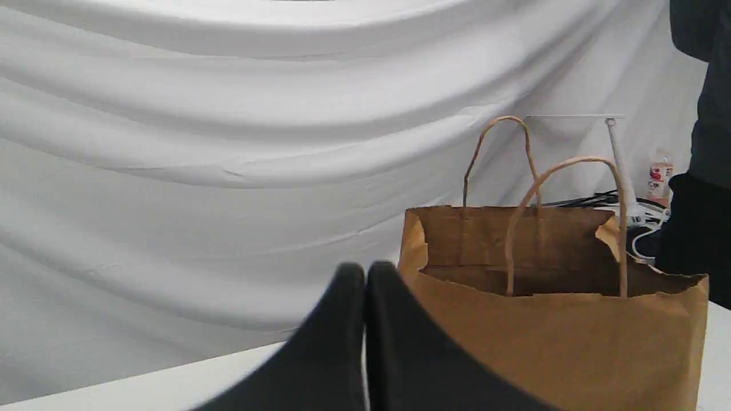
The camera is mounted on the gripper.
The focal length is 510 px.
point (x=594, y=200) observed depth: 1721 mm
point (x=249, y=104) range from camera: 1098 mm
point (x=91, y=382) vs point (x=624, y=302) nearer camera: point (x=624, y=302)
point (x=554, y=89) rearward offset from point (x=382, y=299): 1381 mm
